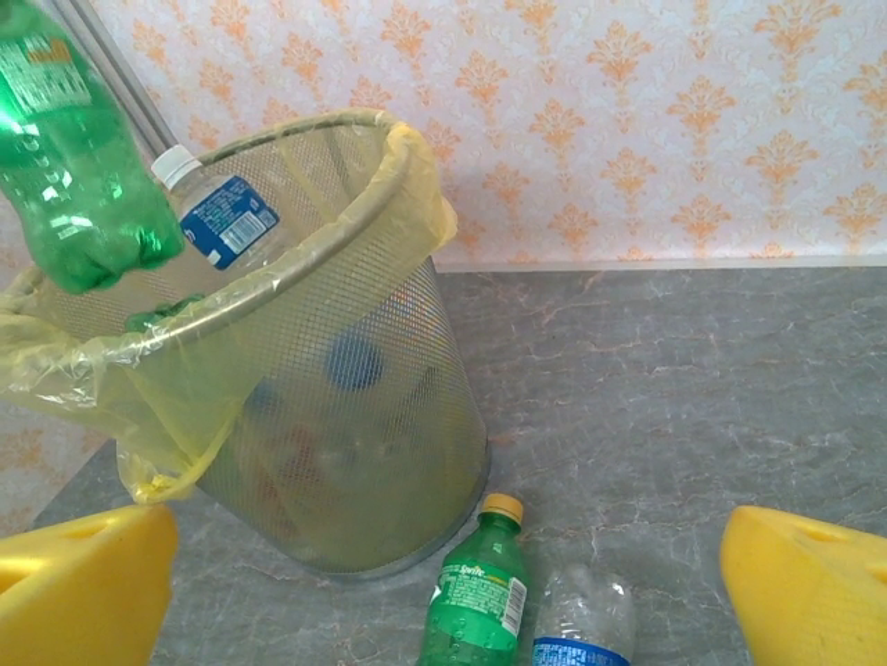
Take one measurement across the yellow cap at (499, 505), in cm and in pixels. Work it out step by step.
Physical span ≈ 2.9 cm
Edges: (485, 501), (523, 512)
Span in the image = sqrt((523 - 485)^2 + (512 - 501)^2) = 40 px
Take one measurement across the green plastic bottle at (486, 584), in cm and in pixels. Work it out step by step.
Physical span ≈ 5.6 cm
Edges: (440, 575), (525, 593)
Span in the image = sqrt((525 - 440)^2 + (593 - 575)^2) = 87 px
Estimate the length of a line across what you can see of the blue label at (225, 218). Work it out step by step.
Physical span ≈ 4.5 cm
Edges: (207, 197), (250, 246)
Span in the image = sqrt((250 - 207)^2 + (246 - 197)^2) = 65 px
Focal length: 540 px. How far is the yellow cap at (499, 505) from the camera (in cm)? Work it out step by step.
Distance = focal length * physical span / span in the image = 540 * 2.9 / 40 = 39.1 cm
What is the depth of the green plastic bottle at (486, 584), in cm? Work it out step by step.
Distance = focal length * physical span / span in the image = 540 * 5.6 / 87 = 34.8 cm
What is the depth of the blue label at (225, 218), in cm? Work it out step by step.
Distance = focal length * physical span / span in the image = 540 * 4.5 / 65 = 37.4 cm
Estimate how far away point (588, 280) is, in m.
0.626
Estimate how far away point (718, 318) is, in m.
0.526
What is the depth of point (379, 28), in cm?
57.7
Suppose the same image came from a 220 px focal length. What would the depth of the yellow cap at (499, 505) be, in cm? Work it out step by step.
Distance = focal length * physical span / span in the image = 220 * 2.9 / 40 = 15.9 cm
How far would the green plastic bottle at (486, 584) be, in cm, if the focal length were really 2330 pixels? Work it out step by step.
Distance = focal length * physical span / span in the image = 2330 * 5.6 / 87 = 150.0 cm
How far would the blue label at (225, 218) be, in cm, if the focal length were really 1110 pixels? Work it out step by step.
Distance = focal length * physical span / span in the image = 1110 * 4.5 / 65 = 76.8 cm
